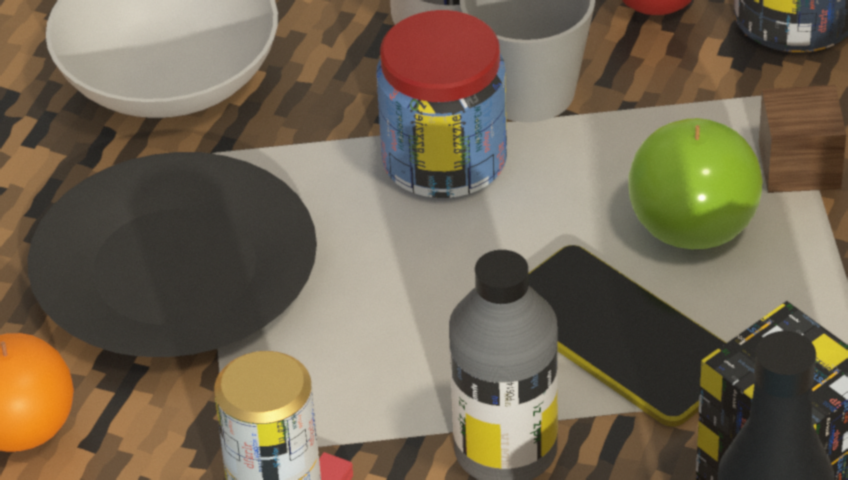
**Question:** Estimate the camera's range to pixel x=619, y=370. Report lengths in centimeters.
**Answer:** 169 centimeters

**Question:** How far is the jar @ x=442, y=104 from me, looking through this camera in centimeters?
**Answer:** 176 centimeters

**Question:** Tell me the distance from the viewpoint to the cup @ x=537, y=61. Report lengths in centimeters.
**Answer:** 181 centimeters

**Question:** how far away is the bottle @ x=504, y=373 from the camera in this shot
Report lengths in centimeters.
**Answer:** 157 centimeters

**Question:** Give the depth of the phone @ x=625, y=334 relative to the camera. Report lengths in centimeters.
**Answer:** 171 centimeters

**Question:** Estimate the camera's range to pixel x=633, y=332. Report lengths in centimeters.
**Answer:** 171 centimeters

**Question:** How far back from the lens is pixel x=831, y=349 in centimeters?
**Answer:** 155 centimeters

